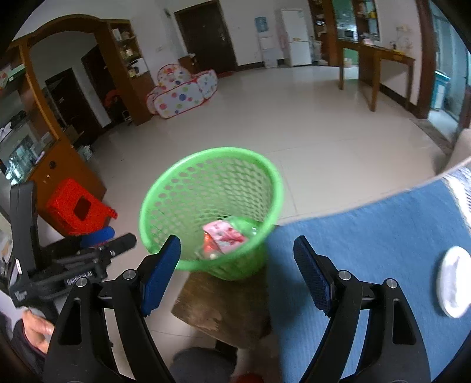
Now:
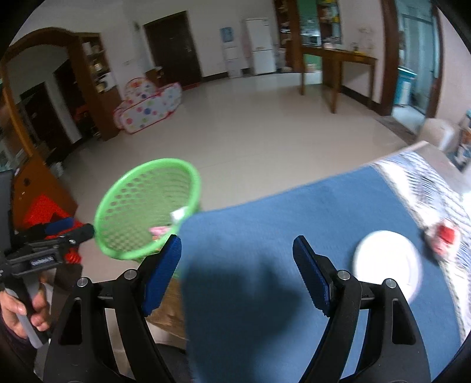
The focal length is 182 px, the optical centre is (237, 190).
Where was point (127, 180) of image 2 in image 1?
[179, 170]
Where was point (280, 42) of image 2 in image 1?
[315, 35]
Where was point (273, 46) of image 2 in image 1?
[309, 38]
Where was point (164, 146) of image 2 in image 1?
[200, 133]
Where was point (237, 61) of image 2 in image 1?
[272, 51]
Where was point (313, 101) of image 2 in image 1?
[350, 97]
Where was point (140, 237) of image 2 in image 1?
[189, 233]
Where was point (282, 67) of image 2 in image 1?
[318, 59]
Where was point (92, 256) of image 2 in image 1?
hidden
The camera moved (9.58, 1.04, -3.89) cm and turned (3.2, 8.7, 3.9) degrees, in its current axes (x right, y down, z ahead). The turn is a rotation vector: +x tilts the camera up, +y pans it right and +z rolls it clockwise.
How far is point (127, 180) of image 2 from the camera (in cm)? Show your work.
Match in image 1: (179, 170)
Lens distortion: too large to triangulate
Depth by eye ~ 40.8 cm
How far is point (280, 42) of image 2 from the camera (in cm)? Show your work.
Match in image 1: (315, 35)
Lens distortion: too large to triangulate
Depth by eye ~ 320.3 cm
